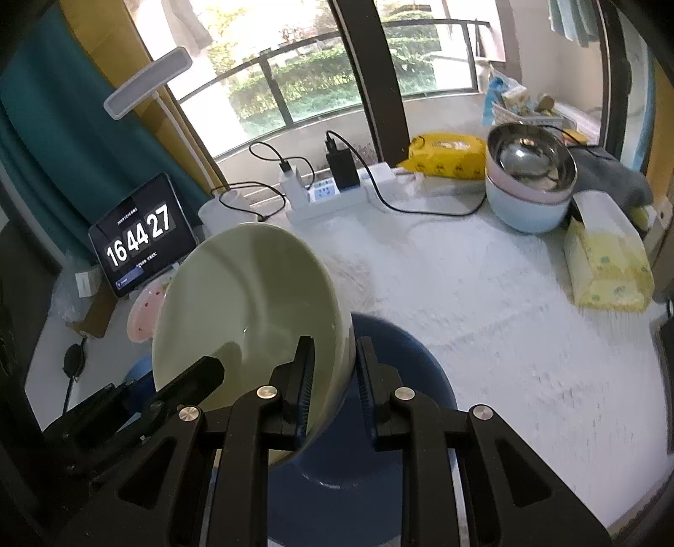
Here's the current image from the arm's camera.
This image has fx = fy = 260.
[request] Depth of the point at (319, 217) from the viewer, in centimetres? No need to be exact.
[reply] 41 cm
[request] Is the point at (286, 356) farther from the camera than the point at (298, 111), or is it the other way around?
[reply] the point at (298, 111)
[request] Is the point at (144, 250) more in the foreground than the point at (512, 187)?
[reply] no
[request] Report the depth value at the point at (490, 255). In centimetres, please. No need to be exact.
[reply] 26 cm
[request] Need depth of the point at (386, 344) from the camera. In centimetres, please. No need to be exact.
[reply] 16 cm
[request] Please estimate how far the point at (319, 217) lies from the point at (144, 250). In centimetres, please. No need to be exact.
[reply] 36 cm
